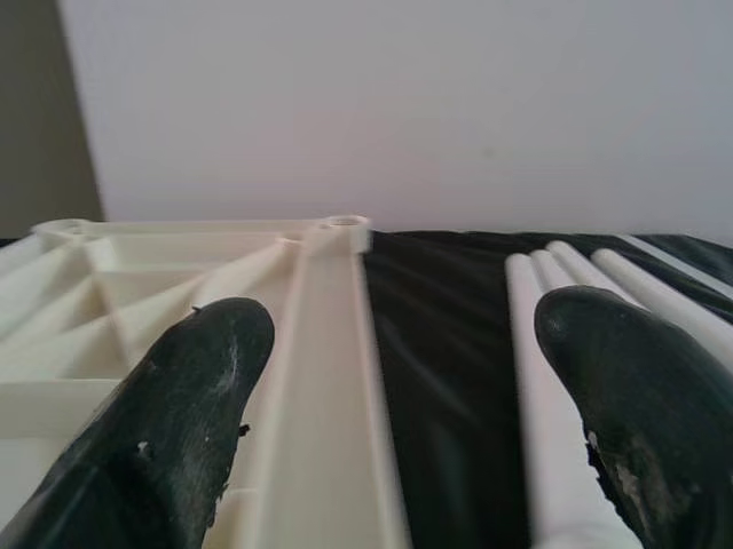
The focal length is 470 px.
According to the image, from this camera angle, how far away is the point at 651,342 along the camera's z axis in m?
0.071

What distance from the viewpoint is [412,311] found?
1.225 feet

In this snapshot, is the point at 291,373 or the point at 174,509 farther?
the point at 291,373

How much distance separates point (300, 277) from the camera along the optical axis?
0.394 meters

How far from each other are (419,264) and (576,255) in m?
0.160

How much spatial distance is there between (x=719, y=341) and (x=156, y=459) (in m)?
0.339

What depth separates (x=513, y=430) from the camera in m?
0.237

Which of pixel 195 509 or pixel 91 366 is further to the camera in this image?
pixel 91 366

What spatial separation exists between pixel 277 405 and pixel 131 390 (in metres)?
0.172

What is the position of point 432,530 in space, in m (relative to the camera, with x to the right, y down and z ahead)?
(0.027, 0.102, 0.180)

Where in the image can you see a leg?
(528, 368)

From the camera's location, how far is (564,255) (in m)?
0.473

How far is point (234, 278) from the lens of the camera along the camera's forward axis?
40.1 centimetres

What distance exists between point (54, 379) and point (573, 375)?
28.5 cm

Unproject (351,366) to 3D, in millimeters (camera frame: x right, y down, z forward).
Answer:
(-7, 54, 257)

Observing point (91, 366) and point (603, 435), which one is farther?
point (91, 366)

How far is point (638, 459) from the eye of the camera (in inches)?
2.67

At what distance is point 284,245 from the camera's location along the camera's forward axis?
1.554 feet
